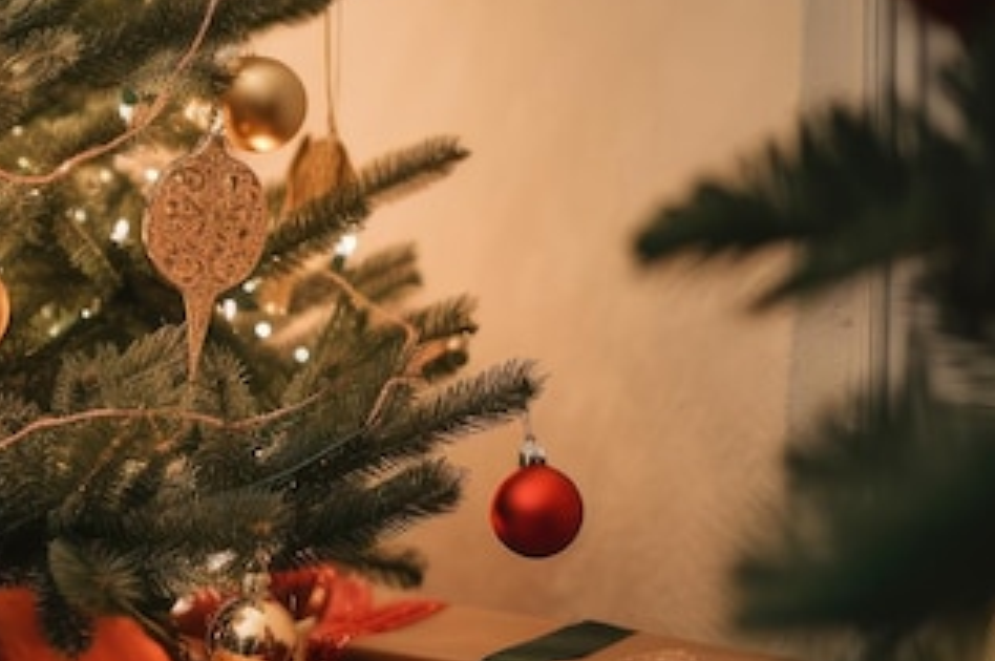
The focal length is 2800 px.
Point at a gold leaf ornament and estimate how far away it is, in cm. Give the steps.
Location: (206, 234)
Edges: (190, 376), (215, 140)
Span in pixels = sqrt((215 - 190)^2 + (376 - 140)^2) = 237 px
Physical span: about 13.3 cm
Depth = focal length * physical span / span in pixels = 2800 * 13.3 / 237 = 157.1 cm
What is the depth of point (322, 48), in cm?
224.0
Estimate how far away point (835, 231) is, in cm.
71.8
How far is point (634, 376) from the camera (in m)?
2.02
